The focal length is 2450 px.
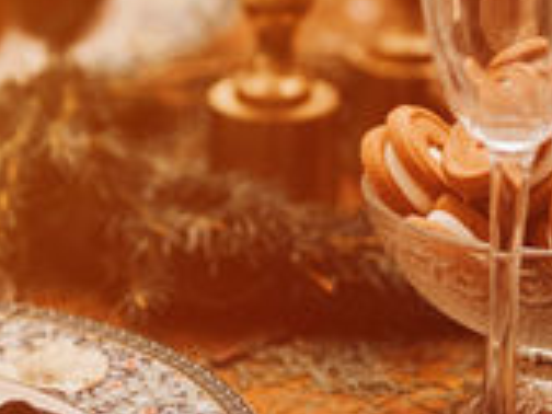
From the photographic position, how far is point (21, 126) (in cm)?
140

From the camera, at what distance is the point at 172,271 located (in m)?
1.32

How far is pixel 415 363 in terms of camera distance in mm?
1270

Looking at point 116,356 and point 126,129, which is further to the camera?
point 126,129

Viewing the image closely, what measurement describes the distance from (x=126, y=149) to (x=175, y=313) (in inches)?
4.5

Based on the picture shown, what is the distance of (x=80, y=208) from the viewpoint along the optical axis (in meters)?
1.36

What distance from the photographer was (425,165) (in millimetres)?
1123

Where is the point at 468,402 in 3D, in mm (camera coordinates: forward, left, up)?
(1215, -96, -97)

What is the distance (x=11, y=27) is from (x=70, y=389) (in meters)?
0.64

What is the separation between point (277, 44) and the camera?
147 centimetres

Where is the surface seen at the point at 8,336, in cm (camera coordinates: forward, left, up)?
(121, 13, -6)

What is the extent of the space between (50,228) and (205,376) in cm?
25

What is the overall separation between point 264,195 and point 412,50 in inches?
8.8

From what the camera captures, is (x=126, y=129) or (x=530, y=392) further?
(x=126, y=129)

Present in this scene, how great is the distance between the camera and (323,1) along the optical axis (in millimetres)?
1808

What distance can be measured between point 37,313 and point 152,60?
0.47m

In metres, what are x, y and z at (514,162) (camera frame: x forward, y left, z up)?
(1.03, -0.10, 0.02)

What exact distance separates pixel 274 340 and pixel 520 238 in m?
0.30

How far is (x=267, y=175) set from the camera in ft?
4.71

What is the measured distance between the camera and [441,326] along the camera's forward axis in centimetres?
131
